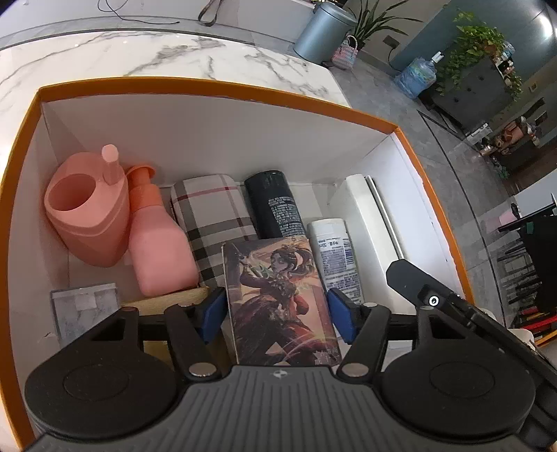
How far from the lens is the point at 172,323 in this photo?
0.086 meters

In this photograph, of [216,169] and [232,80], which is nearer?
[216,169]

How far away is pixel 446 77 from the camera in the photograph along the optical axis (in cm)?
182.2

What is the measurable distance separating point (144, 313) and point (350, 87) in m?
1.726

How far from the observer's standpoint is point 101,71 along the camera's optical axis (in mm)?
235

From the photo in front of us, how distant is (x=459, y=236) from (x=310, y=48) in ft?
4.881

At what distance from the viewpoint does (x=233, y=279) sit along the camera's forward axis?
14.5cm

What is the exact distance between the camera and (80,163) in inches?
4.76

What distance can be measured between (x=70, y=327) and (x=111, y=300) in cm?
3.3

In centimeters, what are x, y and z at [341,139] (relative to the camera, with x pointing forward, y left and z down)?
(22.2, -5.7, -8.5)

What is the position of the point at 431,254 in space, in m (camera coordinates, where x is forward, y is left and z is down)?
(0.210, -0.140, 0.020)

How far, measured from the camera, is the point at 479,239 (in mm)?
1536

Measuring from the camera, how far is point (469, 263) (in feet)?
4.248

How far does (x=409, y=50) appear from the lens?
1.741 meters

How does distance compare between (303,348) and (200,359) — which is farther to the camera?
(303,348)

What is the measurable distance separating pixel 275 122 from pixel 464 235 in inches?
67.70

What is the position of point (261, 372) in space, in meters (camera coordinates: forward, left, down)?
(0.060, 0.005, 0.036)

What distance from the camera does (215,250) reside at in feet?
0.638

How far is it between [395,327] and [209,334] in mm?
79

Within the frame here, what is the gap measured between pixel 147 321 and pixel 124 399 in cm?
4.9

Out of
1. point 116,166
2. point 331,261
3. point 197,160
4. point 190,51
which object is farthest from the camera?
point 190,51

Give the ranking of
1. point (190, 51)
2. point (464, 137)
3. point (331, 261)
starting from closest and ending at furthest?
point (331, 261) < point (190, 51) < point (464, 137)
